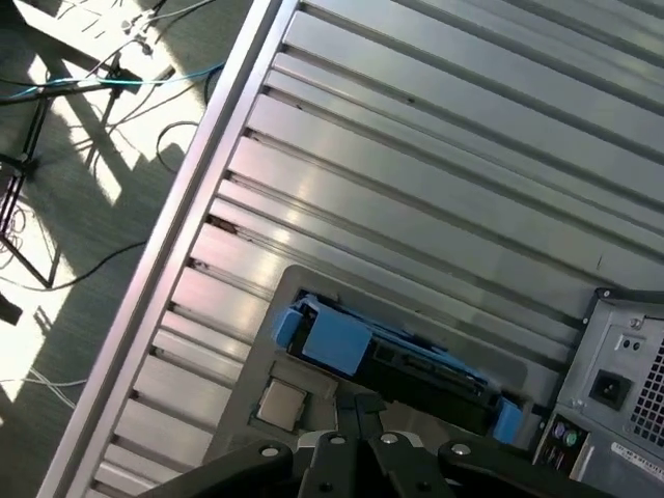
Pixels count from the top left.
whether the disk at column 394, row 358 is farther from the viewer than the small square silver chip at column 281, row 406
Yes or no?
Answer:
No.
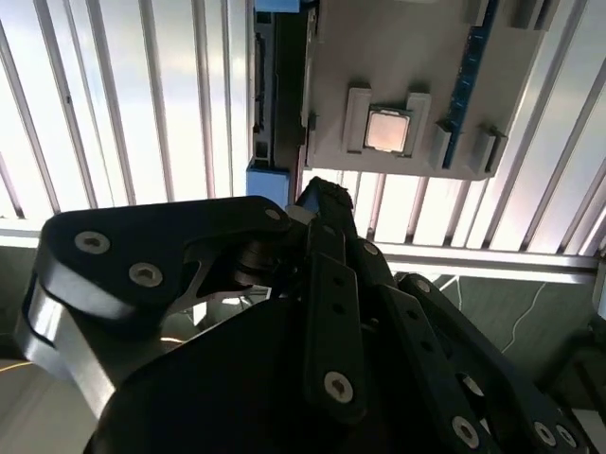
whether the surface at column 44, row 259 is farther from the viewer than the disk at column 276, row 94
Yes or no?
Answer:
No.
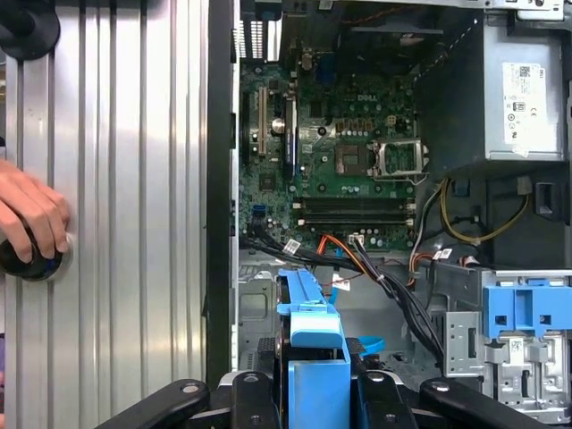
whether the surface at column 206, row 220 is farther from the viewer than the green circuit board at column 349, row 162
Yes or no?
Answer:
No.
